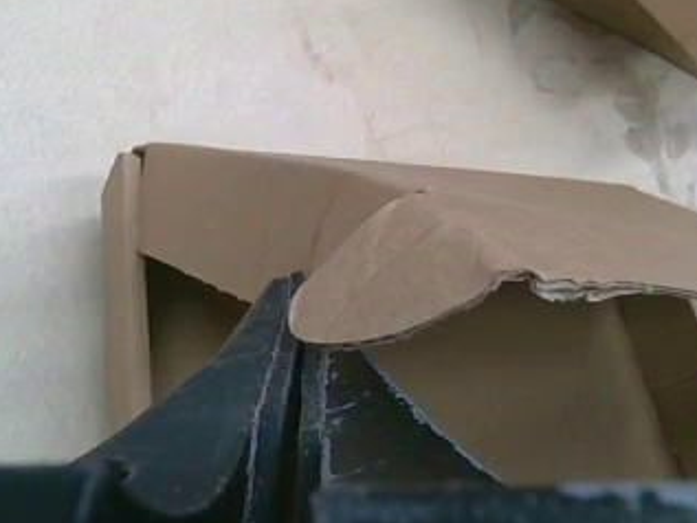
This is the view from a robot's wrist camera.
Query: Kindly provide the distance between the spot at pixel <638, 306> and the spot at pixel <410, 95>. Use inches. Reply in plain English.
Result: They're about 4.7 in apart.
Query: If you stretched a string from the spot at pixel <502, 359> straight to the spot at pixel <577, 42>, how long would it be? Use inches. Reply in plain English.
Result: 7.4 in
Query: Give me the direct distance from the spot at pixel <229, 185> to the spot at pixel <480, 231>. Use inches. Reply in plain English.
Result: Looks like 3.2 in.
